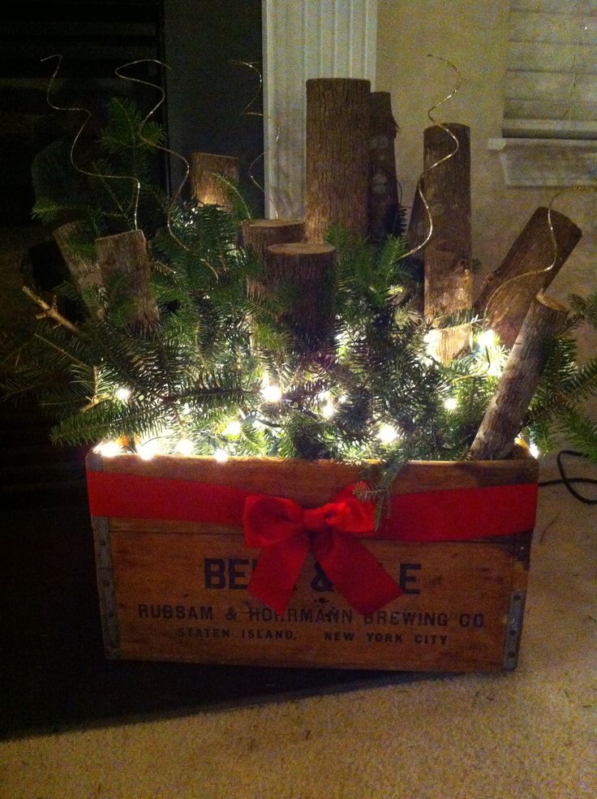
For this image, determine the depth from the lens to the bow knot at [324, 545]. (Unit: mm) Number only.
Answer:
1108
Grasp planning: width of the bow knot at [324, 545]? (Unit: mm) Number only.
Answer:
165
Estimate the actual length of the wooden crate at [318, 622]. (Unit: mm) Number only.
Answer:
447
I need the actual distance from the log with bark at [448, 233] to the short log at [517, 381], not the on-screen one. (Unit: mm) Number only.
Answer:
289
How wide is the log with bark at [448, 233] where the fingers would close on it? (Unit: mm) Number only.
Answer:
46
